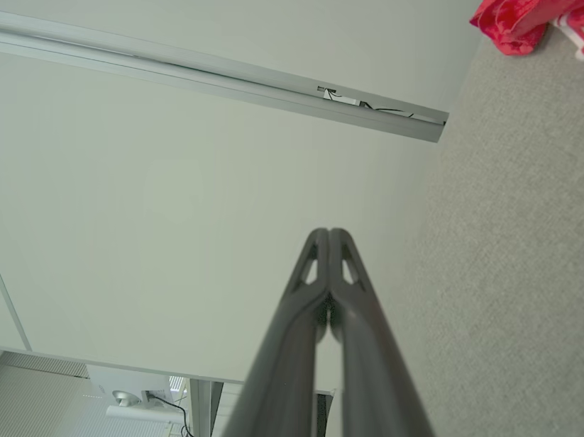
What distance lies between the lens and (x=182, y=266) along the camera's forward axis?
0.94 m

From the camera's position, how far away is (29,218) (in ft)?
2.92

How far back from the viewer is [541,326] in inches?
6.91

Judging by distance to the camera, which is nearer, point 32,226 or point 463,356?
point 463,356

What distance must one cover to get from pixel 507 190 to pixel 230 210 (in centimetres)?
66.3

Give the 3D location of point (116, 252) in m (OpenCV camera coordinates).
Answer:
(-0.441, 0.086, 0.933)

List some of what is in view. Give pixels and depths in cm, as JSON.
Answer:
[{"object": "garment", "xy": [562, 0], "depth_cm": 16.3}]

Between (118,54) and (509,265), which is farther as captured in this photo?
(118,54)

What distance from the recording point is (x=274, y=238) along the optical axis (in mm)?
860

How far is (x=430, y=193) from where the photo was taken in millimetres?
369

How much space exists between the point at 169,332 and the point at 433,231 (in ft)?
3.24

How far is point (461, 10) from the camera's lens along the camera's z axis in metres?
0.55

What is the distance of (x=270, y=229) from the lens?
0.84 m

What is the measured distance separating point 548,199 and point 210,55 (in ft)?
1.97

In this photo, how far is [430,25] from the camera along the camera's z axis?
0.56 metres

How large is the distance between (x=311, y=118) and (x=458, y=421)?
1.859 ft

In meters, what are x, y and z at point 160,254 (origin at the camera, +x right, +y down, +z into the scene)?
(-0.329, 0.091, 0.923)

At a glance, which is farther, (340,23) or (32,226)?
(32,226)
